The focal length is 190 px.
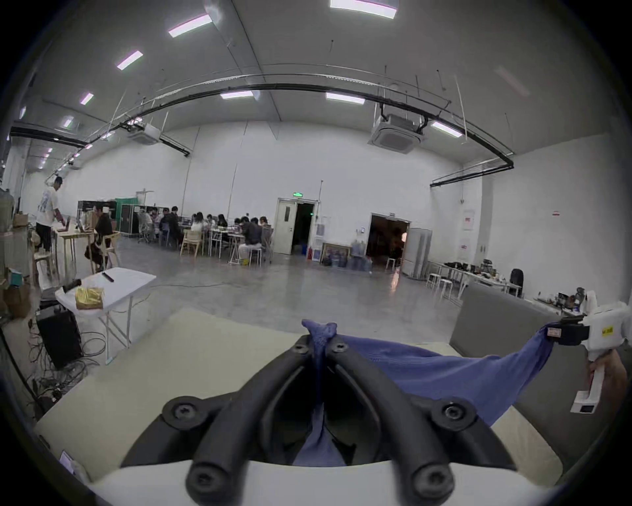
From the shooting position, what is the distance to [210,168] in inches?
257.54

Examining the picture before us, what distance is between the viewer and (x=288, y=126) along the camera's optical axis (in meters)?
6.309

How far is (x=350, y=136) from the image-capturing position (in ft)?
20.764

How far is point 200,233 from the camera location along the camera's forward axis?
437.1 centimetres

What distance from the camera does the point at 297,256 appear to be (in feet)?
22.585

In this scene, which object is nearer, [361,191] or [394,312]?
[394,312]

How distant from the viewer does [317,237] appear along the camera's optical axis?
21.934ft

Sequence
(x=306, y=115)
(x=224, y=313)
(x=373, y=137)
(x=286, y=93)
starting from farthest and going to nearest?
(x=306, y=115) > (x=286, y=93) > (x=373, y=137) > (x=224, y=313)

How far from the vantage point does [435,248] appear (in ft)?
22.335

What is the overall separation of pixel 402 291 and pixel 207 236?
562.2cm

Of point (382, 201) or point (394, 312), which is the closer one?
point (394, 312)

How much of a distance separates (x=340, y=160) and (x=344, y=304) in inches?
218.06

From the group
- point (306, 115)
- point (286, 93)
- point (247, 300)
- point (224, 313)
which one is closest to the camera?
point (224, 313)

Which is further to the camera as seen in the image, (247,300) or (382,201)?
(382,201)

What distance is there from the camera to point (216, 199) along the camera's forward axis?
6.719 m

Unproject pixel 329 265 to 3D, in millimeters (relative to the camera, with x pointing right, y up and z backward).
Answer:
(441, -402, -6319)

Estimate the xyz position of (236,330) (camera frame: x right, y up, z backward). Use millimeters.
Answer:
(-486, -474, -1020)

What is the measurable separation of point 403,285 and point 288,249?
4.270 meters

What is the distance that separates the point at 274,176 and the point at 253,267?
3.918 metres

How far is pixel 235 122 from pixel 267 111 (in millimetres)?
2552

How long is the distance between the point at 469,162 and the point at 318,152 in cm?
662.7

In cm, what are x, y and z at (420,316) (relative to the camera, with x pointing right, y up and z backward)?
(185.5, -113.0, -290.1)

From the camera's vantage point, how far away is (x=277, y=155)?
6.495 m
